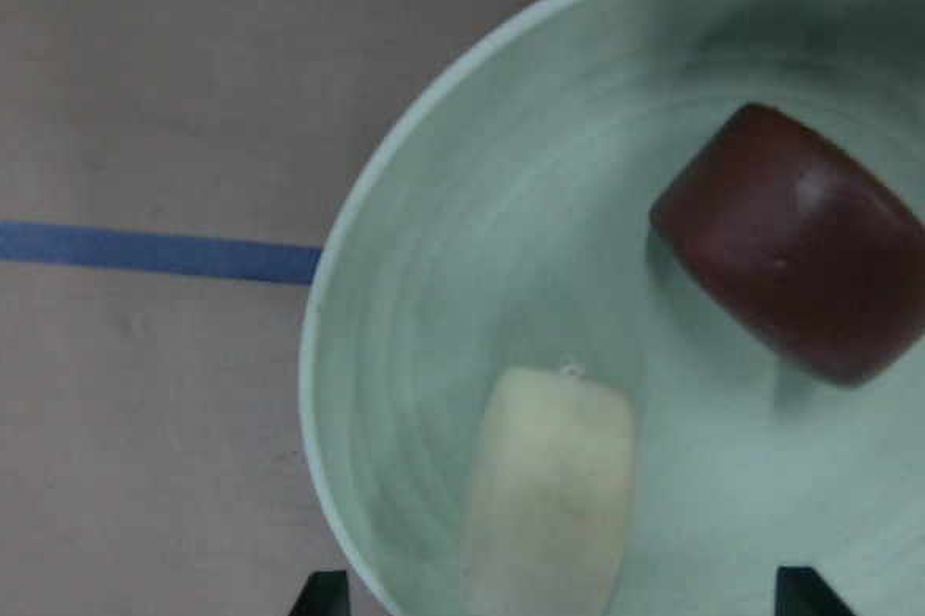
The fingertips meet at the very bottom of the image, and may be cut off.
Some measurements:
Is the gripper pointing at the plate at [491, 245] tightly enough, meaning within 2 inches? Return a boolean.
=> False
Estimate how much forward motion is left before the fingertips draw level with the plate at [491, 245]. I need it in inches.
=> 0.7
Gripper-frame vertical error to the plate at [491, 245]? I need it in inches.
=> 3.0 up
